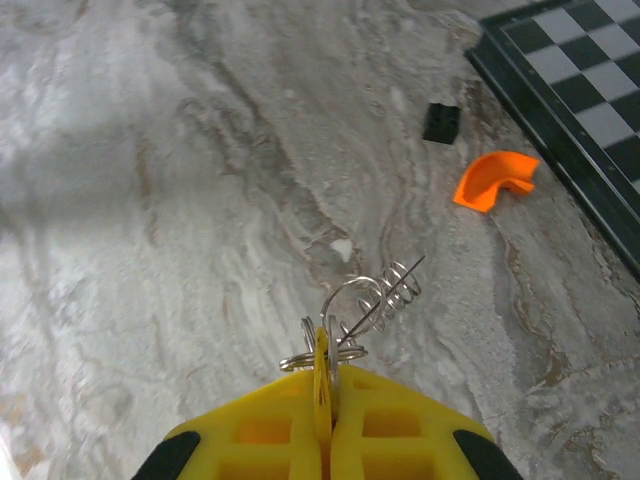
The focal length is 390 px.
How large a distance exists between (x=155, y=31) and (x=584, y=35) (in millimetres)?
457

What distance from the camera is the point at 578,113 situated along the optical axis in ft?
1.18

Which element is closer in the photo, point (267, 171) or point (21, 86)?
point (267, 171)

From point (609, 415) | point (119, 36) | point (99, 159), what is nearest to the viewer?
point (609, 415)

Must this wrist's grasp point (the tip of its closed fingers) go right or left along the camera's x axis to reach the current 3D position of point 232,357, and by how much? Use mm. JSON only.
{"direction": "left", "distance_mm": 71}

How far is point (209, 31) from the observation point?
43.3cm

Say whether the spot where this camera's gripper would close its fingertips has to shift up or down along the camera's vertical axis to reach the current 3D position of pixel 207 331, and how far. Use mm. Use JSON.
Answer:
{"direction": "down", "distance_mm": 38}

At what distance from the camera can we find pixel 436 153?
0.39m

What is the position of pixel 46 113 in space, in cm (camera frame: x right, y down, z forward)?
(-27.3, -12.6, 38.4)

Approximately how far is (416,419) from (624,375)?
1.130 ft

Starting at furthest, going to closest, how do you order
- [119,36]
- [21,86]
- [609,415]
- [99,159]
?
[119,36], [21,86], [99,159], [609,415]

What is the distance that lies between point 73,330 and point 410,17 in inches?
18.64

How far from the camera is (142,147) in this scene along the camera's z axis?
374 mm

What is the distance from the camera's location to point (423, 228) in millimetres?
355

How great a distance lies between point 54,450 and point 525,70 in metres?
0.51

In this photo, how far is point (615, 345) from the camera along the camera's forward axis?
0.32 metres

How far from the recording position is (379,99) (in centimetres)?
40.8

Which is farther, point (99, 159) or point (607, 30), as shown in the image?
point (607, 30)

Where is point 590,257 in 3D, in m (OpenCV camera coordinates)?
(0.244, 0.015, 0.351)

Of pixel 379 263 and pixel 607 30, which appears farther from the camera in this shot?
pixel 607 30

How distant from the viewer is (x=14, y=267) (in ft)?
1.07

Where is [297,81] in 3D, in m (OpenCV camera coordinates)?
(-0.025, -0.168, 0.412)

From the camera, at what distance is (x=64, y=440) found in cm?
28.1

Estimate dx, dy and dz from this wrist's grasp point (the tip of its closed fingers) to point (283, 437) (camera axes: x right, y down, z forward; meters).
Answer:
(-0.008, 0.001, -0.022)

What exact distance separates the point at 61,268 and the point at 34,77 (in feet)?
0.72

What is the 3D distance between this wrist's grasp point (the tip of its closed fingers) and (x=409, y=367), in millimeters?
236

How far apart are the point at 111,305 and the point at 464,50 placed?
0.45 meters
